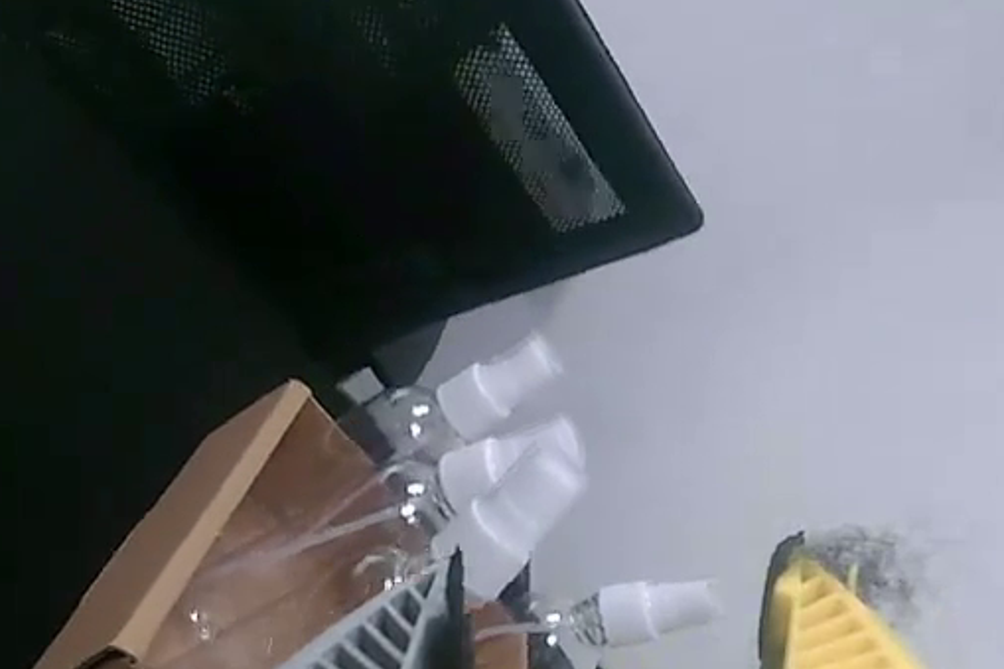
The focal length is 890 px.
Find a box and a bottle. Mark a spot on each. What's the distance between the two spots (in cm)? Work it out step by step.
Box: pixel (184, 652), depth: about 28.7 cm
Bottle: pixel (403, 421), depth: about 30.6 cm
Difference in the image plane: about 9.9 cm
Depth difference = 30.6 - 28.7 = 1.9 cm
Distance = sqrt(difference in the image plane^2 + depth difference^2) = sqrt(9.9^2 + 1.9^2) = 10.1 cm
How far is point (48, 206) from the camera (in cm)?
34.7
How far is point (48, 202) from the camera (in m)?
0.348
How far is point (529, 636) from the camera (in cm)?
32.7
